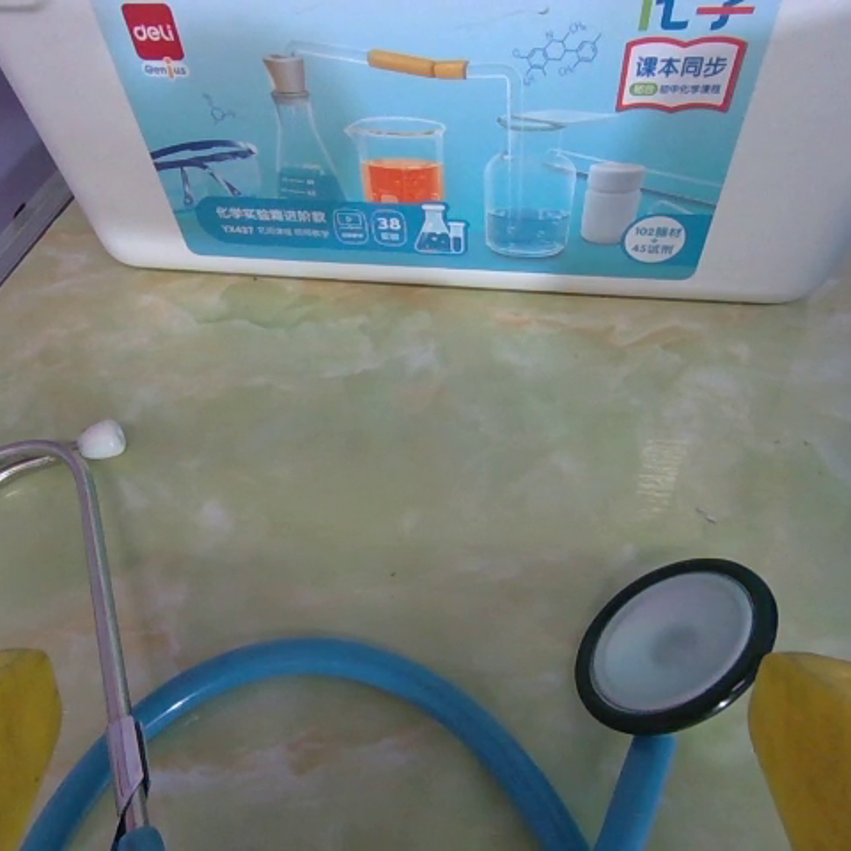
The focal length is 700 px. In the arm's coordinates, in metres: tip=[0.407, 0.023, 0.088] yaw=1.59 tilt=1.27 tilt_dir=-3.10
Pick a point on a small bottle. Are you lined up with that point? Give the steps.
Small bottle: pixel (612, 199)
Going straight down, the gripper lands at: (424, 799)
Error right in the picture ≈ 0.063 m
Error up in the picture ≈ 0.156 m
Picture right, in the arm's axes = (cos(yaw), sin(yaw)) = (cos(1.59), sin(1.59)) = (-0.019, 1.000)
Picture up, in the arm's axes = (-sin(yaw), cos(yaw)) = (-1.000, -0.019)
Move = error right × picture right + error up × picture up = 0.063 × (-0.019, 1.000) + 0.156 × (-1.000, -0.019) = (-0.157, 0.060) m
New position = tip + move = (0.407, 0.023) + (-0.157, 0.060) = (0.250, 0.083) m
Length of the move = √((-0.157)² + 0.060²) = 0.168 m
Lined up (within 0.02 m)? 0.168 ≥ 0.02, so no
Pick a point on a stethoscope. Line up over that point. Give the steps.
Stethoscope: pixel (671, 651)
Going straight down, the gripper lands at: (424, 799)
Error right in the picture ≈ 0.053 m
Error up in the picture ≈ 0.023 m
Picture right, in the arm's axes = (cos(yaw), sin(yaw)) = (cos(1.59), sin(1.59)) = (-0.019, 1.000)
Picture up, in the arm's axes = (-sin(yaw), cos(yaw)) = (-1.000, -0.019)
Move = error right × picture right + error up × picture up = 0.053 × (-0.019, 1.000) + 0.023 × (-1.000, -0.019) = (-0.024, 0.053) m
New position = tip + move = (0.407, 0.023) + (-0.024, 0.053) = (0.383, 0.076) m
Length of the move = √((-0.024)² + 0.053²) = 0.058 m
Lined up before the move (within 0.02 m)? 0.058 ≥ 0.02, so no
